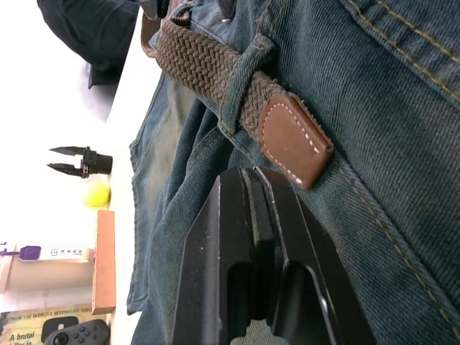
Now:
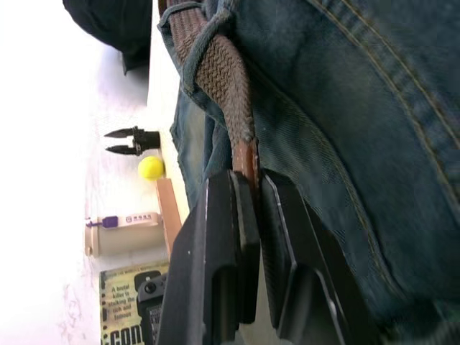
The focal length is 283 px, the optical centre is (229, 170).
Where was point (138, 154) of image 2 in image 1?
[83, 177]
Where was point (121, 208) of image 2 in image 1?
[48, 238]
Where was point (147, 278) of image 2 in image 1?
[60, 326]
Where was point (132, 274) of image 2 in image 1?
[42, 319]
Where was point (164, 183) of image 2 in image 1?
[106, 216]
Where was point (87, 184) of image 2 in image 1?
[13, 200]
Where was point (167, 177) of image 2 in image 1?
[111, 209]
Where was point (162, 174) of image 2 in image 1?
[106, 204]
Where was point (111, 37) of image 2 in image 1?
[82, 49]
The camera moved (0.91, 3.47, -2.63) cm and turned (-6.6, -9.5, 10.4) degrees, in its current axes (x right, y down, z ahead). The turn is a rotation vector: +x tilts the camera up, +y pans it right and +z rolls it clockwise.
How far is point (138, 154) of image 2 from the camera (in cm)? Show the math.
Same point in image 1: (83, 177)
Lens distortion: small
With the camera's turn undone = (83, 177) rotated by (6.6, 9.5, -10.4) degrees = (139, 166)
Shift in y = 166 - 154 = 12 px
Pixels from centre = 166 - 170 = -4 px
Depth = (focal length × move down - pixels from centre × move ahead) / shift = (283 × 3.47 - (-4) × (-2.63)) / 12 = (982.01 - 10.52) / 12 = 971.49 / 12 = 81.0 cm
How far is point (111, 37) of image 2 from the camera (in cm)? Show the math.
Same point in image 1: (82, 49)
Lens distortion: small
With the camera's turn undone = (82, 49) rotated by (6.6, 9.5, -10.4) degrees = (110, 44)
Shift in y = 44 - 37 = 7 px, too small to triangulate
Depth ≈ 93.1 cm
